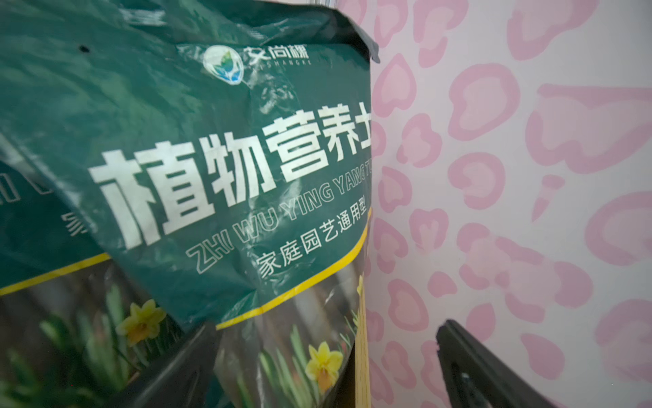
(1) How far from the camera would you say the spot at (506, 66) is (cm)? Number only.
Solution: 22.4
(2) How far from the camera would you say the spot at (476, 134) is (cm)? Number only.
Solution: 24.8
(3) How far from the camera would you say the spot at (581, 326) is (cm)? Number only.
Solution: 20.0
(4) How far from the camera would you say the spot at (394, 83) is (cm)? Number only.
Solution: 31.9
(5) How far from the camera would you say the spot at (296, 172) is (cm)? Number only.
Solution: 11.7
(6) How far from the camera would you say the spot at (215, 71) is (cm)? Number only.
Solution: 10.4
